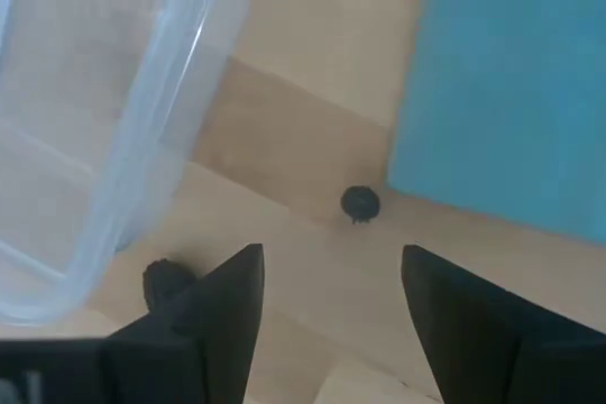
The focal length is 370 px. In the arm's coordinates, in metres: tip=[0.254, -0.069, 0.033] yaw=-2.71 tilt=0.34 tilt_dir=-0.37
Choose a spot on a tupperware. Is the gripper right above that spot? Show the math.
Tupperware: pixel (73, 147)
Where the gripper would land: (355, 235)
Offset right in the picture ≈ -0.132 m
Offset up in the picture ≈ 0.036 m
Picture right, in the arm's axes = (cos(yaw), sin(yaw)) = (cos(-2.71), sin(-2.71)) = (-0.908, -0.418)
Picture up, in the arm's axes = (-sin(yaw), cos(yaw)) = (0.418, -0.908)
Move = offset right * picture right + offset up * picture up = -0.132 * (-0.908, -0.418) + 0.036 * (0.418, -0.908) = (0.135, 0.022) m
New position = tip + move = (0.254, -0.069) + (0.135, 0.022) = (0.389, -0.047) m
Length of the move = sqrt(0.135^2 + 0.022^2) = 0.137 m
Lined up (within 0.02 m)? 0.137 >= 0.02, so no
